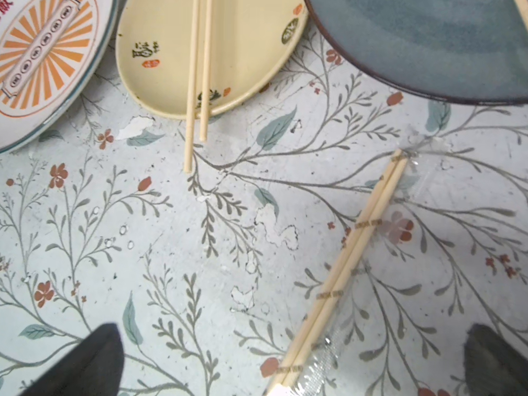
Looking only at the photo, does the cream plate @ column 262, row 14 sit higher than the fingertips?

Yes.

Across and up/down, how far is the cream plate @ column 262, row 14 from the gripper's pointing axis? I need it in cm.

Move 2.5 cm to the left and 5.5 cm up.

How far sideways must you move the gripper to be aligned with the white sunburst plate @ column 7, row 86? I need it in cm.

Estimate: 25.7 cm to the left.

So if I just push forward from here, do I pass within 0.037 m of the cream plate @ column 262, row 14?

no

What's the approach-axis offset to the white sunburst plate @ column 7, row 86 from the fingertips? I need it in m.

Approximately 0.235 m.

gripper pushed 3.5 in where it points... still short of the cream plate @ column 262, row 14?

yes

